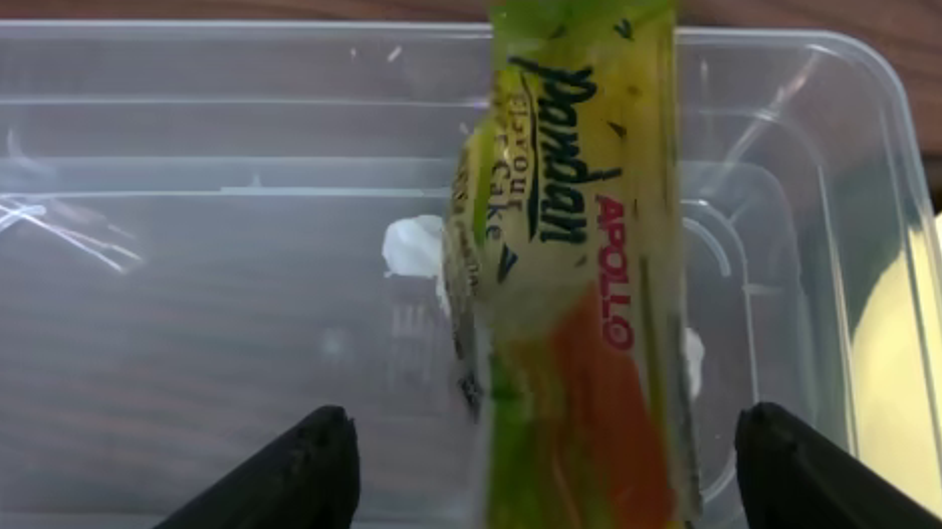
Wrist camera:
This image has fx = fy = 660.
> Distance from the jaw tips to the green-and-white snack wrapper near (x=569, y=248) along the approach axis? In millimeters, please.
39 mm.
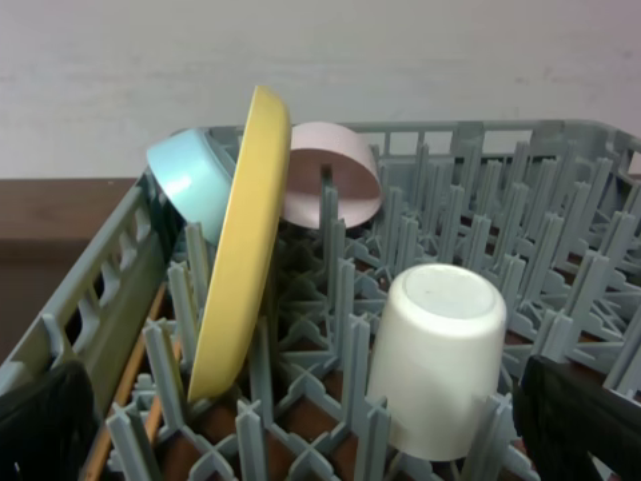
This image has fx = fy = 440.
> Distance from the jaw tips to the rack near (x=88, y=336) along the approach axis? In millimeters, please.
137 mm.
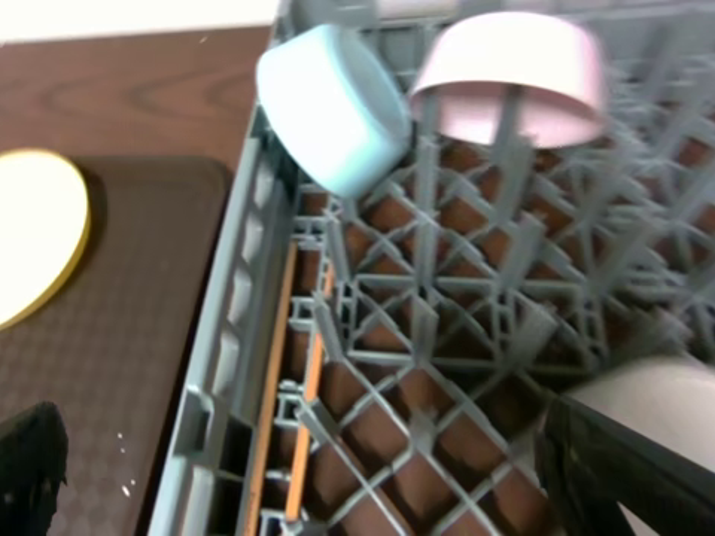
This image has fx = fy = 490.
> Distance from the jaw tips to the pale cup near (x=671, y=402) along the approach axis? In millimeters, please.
73 mm.
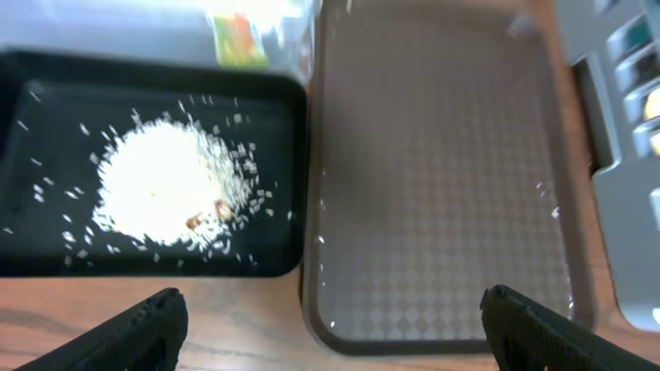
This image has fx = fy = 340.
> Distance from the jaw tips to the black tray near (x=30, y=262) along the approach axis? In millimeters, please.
144 mm.
